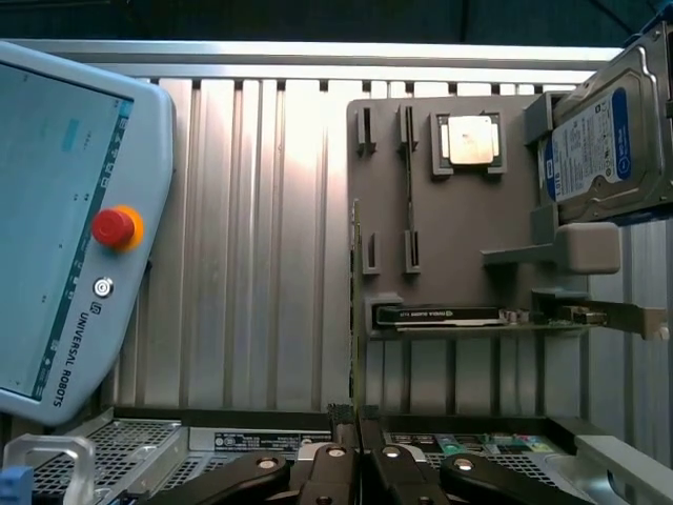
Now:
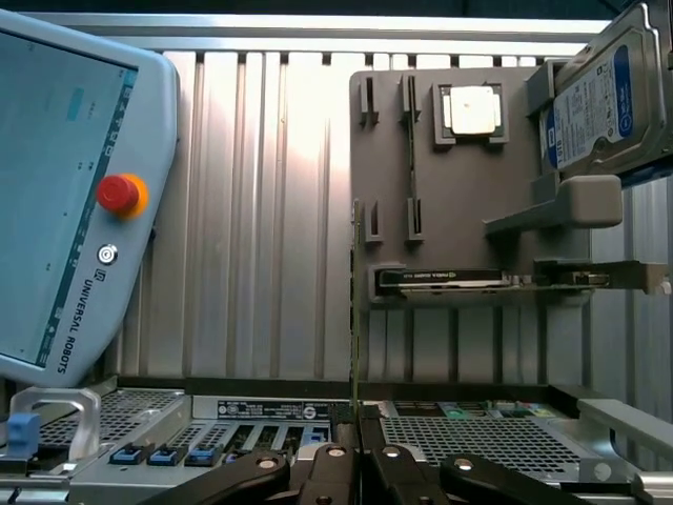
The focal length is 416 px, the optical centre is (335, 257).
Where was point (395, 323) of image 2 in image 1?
[393, 353]
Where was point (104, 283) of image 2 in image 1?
[100, 316]
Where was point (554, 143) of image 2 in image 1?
[552, 175]
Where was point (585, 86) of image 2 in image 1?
[583, 123]
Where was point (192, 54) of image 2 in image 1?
[189, 81]
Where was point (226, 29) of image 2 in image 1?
[223, 57]
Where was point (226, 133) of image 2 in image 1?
[223, 160]
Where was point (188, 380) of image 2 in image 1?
[185, 411]
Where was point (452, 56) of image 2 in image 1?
[450, 83]
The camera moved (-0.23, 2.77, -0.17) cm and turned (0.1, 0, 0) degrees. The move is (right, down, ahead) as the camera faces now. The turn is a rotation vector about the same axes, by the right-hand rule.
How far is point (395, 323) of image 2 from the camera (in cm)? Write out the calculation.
Match in image 1: (393, 353)
Lens distortion: small
With the camera's turn undone = (393, 353) rotated by (-0.1, 0, 0) degrees = (393, 354)
Parallax in y = 354 - 323 = 31 px
Pixels from centre = 354 - 257 = 97 px
Depth = (focal length * move down - pixels from centre * move ahead) / parallax = (416 * 2.77 - 97 * (-0.17)) / 31 = (1152.32 - (-16.49)) / 31 = 1168.81 / 31 = 37.7 cm
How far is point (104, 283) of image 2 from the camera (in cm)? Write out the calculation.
Match in image 1: (100, 316)
Lens distortion: small
With the camera's turn undone = (100, 316) rotated by (-0.1, 0, 0) degrees = (100, 317)
Parallax in y = 317 - 283 = 34 px
Pixels from centre = 317 - 257 = 60 px
Depth = (focal length * move down - pixels from centre * move ahead) / parallax = (416 * 2.77 - 60 * (-0.17)) / 34 = (1152.32 - (-10.2)) / 34 = 1162.52 / 34 = 34.2 cm
